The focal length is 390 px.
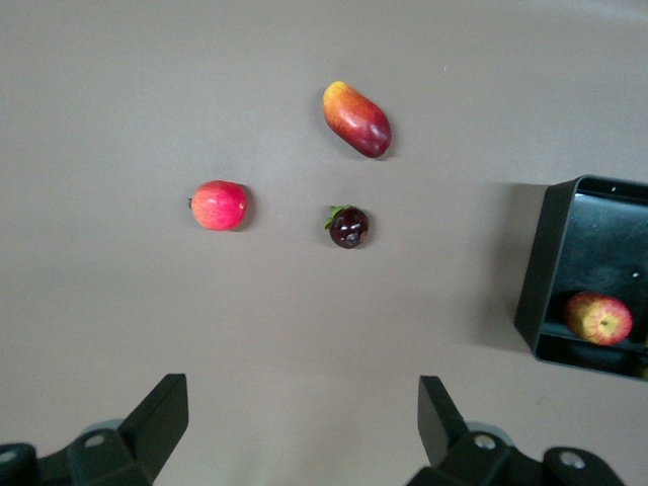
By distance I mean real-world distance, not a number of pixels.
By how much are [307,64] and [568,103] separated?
0.380 meters

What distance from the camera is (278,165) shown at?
0.611 m

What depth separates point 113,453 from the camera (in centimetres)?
9.9

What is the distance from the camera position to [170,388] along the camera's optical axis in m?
0.136

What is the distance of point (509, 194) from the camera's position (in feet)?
1.892

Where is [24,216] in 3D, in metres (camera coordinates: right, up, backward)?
(-0.524, 0.054, -0.673)

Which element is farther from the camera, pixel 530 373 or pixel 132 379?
pixel 132 379

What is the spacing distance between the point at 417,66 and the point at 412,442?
0.594m

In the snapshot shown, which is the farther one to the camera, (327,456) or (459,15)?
(327,456)

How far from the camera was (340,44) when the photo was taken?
0.576m

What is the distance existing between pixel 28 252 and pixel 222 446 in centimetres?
48.2

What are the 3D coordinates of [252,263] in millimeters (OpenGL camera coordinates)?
(-121, -27, -637)

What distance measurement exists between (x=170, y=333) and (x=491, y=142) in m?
0.601

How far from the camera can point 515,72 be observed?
553 millimetres

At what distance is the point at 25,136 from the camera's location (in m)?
0.652

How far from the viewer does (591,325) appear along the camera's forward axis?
1.714ft

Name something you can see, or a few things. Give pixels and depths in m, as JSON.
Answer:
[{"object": "box", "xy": [542, 274], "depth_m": 0.524}, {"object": "apple", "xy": [597, 319], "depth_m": 0.519}, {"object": "small dark purple fruit", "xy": [349, 228], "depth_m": 0.559}, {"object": "smooth pinkish-red round fruit", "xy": [220, 206], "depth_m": 0.562}, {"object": "red-and-yellow mango-like fruit", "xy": [356, 118], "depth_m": 0.532}]

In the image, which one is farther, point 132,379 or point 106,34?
point 132,379
